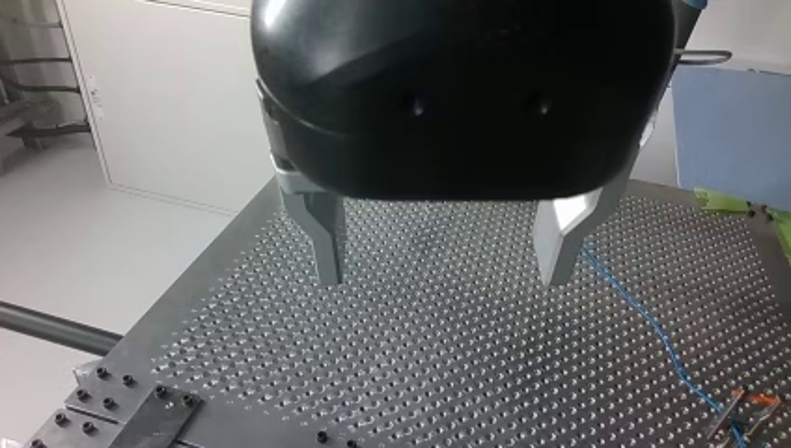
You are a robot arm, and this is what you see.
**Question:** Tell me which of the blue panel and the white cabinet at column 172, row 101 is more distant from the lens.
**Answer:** The white cabinet

